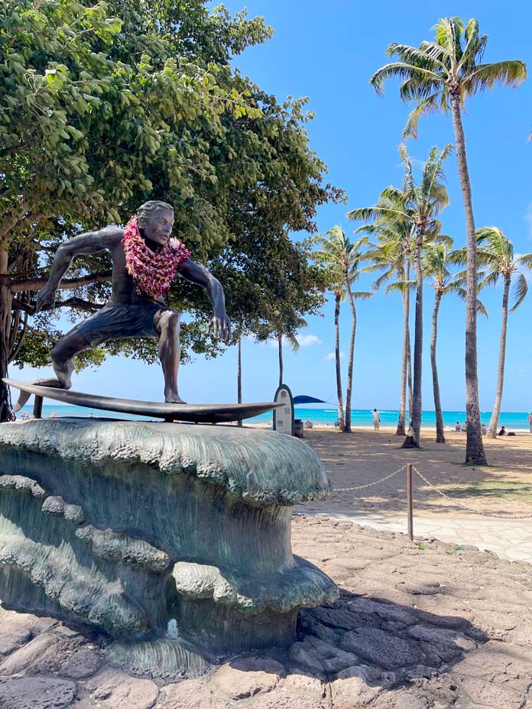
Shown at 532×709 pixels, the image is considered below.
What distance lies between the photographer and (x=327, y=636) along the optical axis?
10.4 ft

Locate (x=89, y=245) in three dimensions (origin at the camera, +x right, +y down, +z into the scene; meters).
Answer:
(-1.32, -0.81, 3.92)

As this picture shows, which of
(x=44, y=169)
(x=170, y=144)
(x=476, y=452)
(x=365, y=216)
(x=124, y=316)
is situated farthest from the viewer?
(x=365, y=216)

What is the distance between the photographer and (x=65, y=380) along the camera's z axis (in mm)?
3982

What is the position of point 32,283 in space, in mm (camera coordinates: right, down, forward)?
(-4590, -1405, 10312)

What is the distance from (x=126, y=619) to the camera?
275 cm

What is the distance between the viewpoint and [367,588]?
414 centimetres

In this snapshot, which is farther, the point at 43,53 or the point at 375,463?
the point at 375,463

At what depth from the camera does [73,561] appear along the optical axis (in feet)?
10.0

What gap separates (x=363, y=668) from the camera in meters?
2.74

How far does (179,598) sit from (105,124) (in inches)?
269

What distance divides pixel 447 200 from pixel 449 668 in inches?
741

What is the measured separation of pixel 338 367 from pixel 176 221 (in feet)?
71.2

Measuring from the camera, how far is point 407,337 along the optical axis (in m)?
26.1

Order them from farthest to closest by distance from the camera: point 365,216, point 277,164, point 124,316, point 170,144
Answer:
point 365,216, point 277,164, point 170,144, point 124,316

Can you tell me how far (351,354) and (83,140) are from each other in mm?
22968

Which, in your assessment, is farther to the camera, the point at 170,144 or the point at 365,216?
the point at 365,216

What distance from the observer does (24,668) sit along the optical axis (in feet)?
8.61

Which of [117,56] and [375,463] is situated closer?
[117,56]

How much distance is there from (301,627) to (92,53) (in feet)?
22.7

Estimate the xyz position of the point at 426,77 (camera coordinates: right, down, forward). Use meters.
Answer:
(4.39, -7.56, 14.31)

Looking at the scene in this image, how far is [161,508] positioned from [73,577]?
0.68 meters

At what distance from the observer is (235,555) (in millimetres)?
2896
